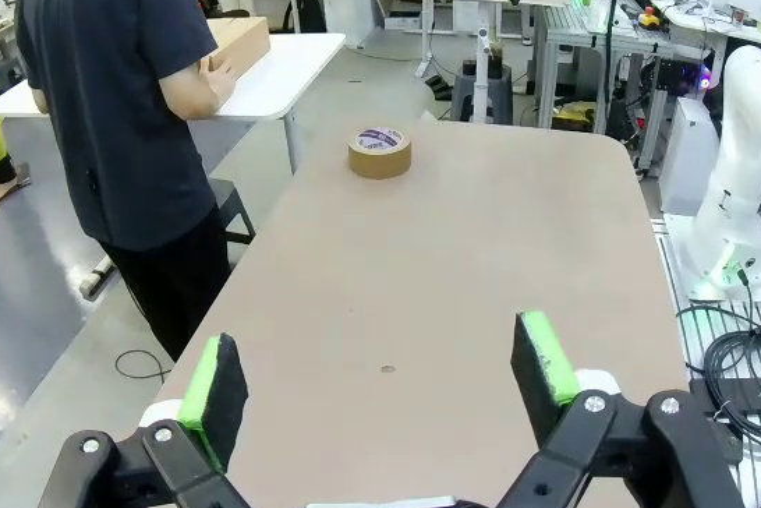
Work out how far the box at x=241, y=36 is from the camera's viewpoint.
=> It's roughly 130.2 cm from the lens.
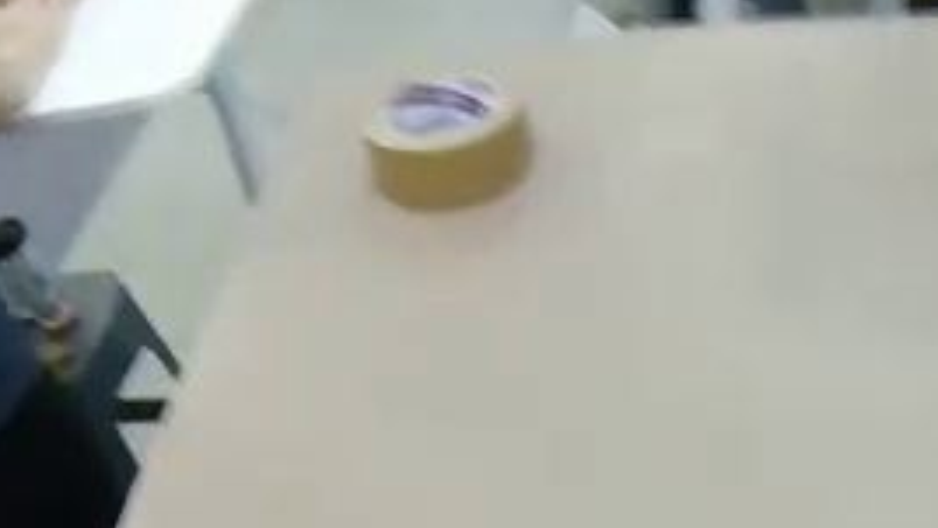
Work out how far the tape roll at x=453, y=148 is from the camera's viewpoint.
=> It's roughly 78.2 cm from the lens.
